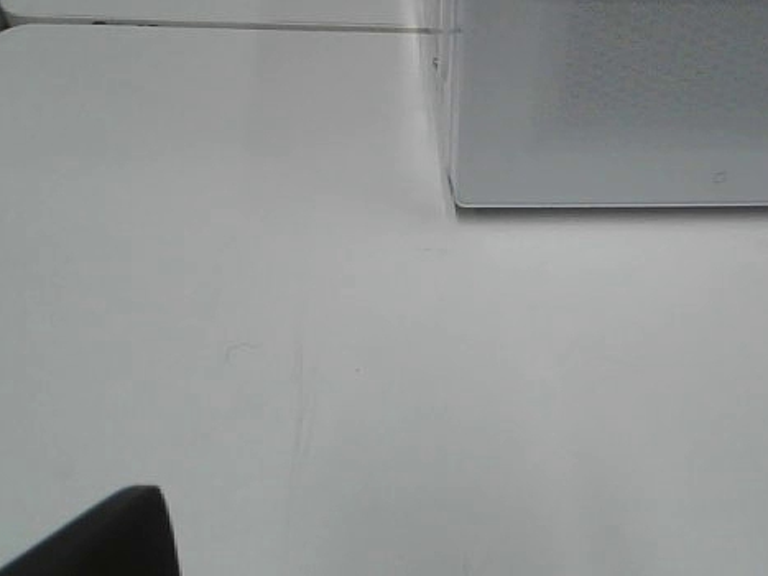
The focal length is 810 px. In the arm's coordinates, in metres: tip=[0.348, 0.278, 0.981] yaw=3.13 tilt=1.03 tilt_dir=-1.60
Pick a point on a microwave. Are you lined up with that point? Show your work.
Microwave: at (596, 88)
Spot straight below the gripper: below the picture
Offset right in the picture ≈ 0.069 m
Offset up in the picture ≈ 0.367 m
Picture right, in the arm's axes = (cos(yaw), sin(yaw)) = (cos(3.13), sin(3.13)) = (-1.000, 0.012)
Picture up, in the arm's axes = (-sin(yaw), cos(yaw)) = (-0.012, -1.000)
Move = offset right · picture right + offset up · picture up = 0.069 · (-1.000, 0.012) + 0.367 · (-0.012, -1.000) = (-0.073, -0.366) m
Target = tip + move = (0.348, 0.278) + (-0.073, -0.366) = (0.275, -0.088) m
Length of the move = √((-0.073)² + (-0.366)²) = 0.373 m
Lined up (within 0.02 m)? 0.373 ≥ 0.02, so no
